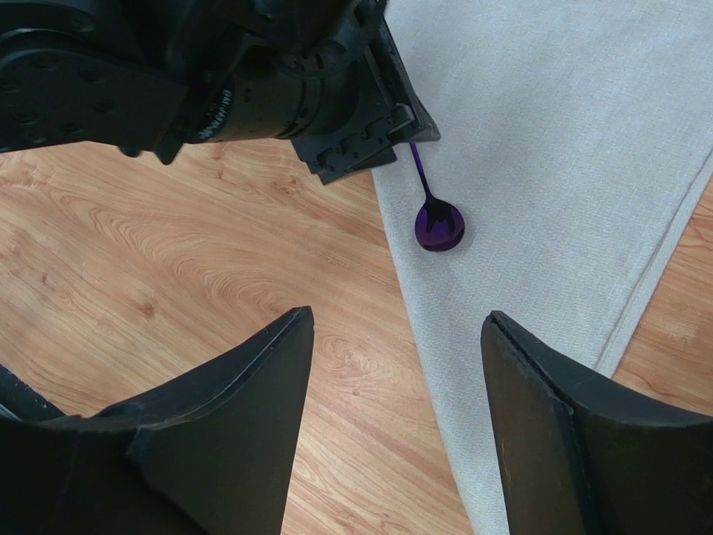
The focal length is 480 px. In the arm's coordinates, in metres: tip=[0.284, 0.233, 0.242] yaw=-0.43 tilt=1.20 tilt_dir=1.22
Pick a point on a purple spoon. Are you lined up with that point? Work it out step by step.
Purple spoon: pixel (440, 221)
Where the gripper would land if lowered vertically: (462, 378)
Offset right in the picture ≈ -0.009 m
Offset up in the picture ≈ 0.119 m
Picture right, in the arm's axes = (cos(yaw), sin(yaw)) = (cos(-0.43), sin(-0.43)) = (0.909, -0.417)
Picture up, in the arm's axes = (-sin(yaw), cos(yaw)) = (0.417, 0.909)
Move = offset right × picture right + offset up × picture up = -0.009 × (0.909, -0.417) + 0.119 × (0.417, 0.909) = (0.041, 0.112) m
New position = tip + move = (0.284, 0.233) + (0.041, 0.112) = (0.325, 0.345) m
Distance to move = √(0.041² + 0.112²) = 0.119 m
Lined up (within 0.02 m)? 0.119 ≥ 0.02, so no
